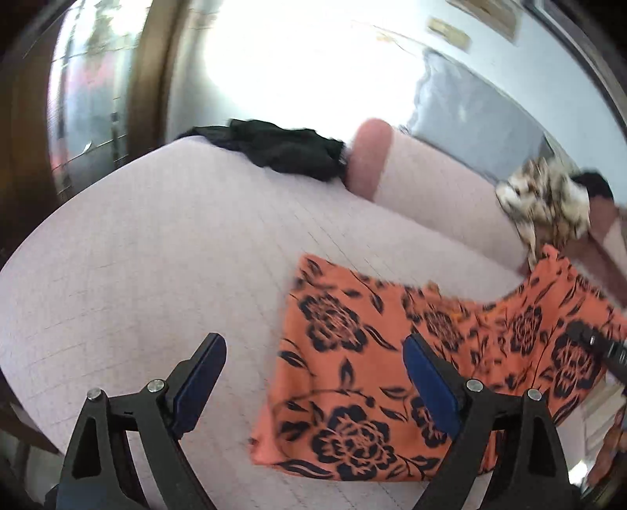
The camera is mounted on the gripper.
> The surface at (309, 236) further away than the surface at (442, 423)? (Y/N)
Y
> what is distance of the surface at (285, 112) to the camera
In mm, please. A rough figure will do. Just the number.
801
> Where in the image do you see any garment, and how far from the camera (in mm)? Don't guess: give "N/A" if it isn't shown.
(352, 373), 202 mm
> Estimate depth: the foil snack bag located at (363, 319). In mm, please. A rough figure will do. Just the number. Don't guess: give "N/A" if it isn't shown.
N/A
